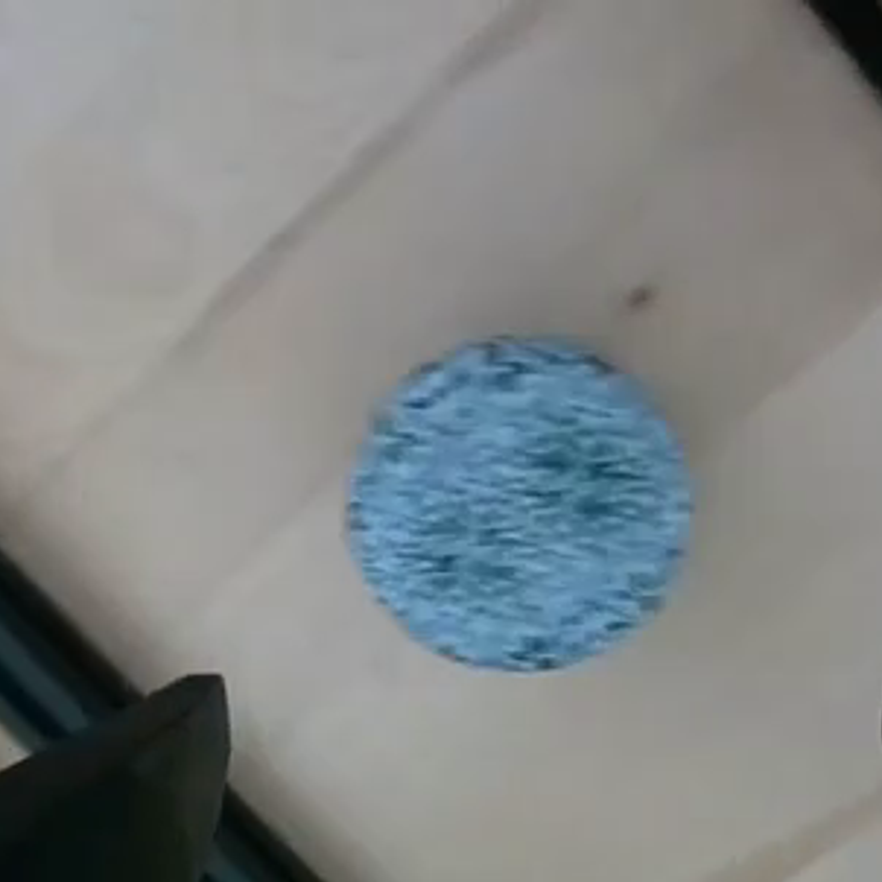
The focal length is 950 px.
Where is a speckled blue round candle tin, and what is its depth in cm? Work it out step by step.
Pixel: (521, 506)
Endpoints: (468, 665), (574, 346)
Apparent span = sqrt((574 - 468)**2 + (665 - 346)**2) = 336 px
Real span ~ 6.1 cm
Depth = focal length * real span / apparent span = 950 * 6.1 / 336 = 17.2 cm
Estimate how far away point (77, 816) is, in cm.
7.4
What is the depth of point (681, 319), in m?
0.195
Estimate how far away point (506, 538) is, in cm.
17.2
